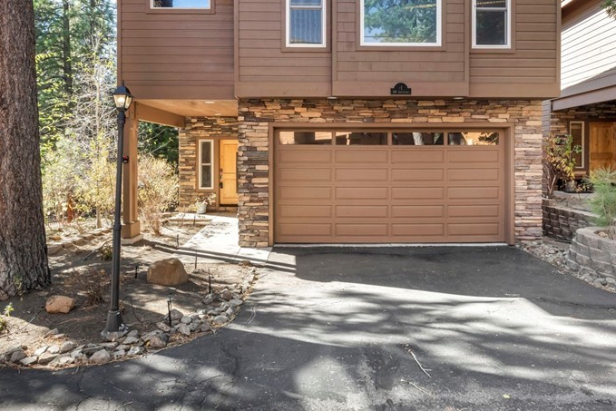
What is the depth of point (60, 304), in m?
4.51
